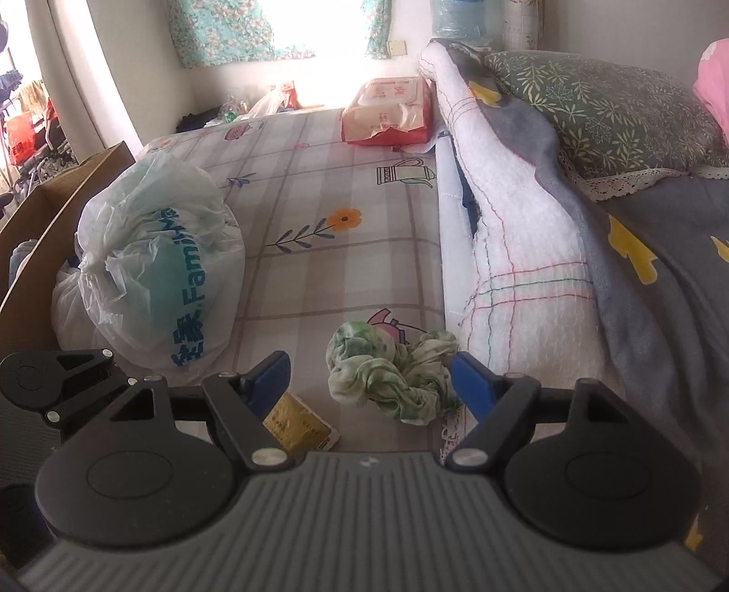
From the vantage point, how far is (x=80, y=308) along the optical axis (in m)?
0.23

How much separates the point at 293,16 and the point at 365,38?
15.85 inches

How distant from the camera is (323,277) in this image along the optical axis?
0.31 meters

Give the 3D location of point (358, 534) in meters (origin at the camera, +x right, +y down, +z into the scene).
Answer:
(-0.002, 0.037, 0.039)

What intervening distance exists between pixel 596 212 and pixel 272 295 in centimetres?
28.1

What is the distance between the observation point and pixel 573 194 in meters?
0.19

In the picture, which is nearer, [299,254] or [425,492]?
[425,492]

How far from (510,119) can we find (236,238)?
30.1cm

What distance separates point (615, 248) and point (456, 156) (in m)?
0.19

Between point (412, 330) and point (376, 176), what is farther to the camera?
point (376, 176)

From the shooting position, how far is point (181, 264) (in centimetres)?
25.1

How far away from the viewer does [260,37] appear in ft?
4.68

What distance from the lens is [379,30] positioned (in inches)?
55.11

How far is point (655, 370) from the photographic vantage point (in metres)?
0.15

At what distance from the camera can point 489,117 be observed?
0.976 feet

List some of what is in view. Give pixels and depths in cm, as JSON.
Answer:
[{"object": "green scrunchie", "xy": [391, 375], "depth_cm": 17.1}, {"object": "rolled white quilt", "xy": [510, 254], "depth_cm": 21.8}]

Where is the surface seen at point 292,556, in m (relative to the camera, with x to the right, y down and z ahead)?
(-0.011, 0.038, 0.035)

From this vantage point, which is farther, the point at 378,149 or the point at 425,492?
the point at 378,149
